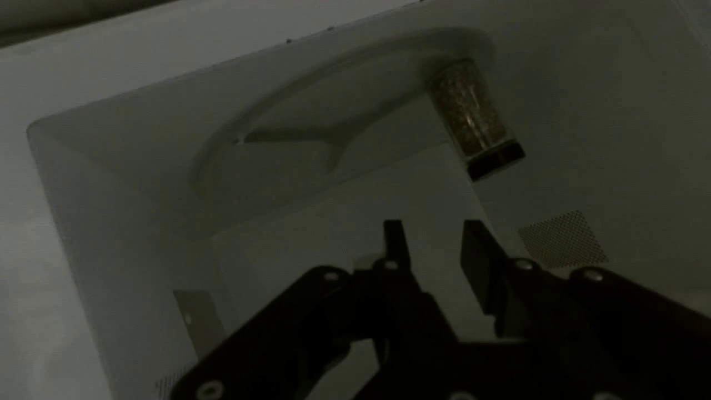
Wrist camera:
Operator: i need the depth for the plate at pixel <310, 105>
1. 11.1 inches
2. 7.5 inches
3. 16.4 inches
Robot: 1. 11.1 inches
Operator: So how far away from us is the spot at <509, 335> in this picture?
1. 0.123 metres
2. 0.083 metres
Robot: 1. 0.123 metres
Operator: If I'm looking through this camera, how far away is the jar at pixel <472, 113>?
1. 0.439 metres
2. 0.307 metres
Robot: 2. 0.307 metres
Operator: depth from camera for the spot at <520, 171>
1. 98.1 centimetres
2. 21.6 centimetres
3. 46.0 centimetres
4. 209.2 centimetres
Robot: 3. 46.0 centimetres
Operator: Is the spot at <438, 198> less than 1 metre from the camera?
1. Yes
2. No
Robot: 1. Yes
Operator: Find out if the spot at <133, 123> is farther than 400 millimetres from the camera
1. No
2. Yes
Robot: 1. No
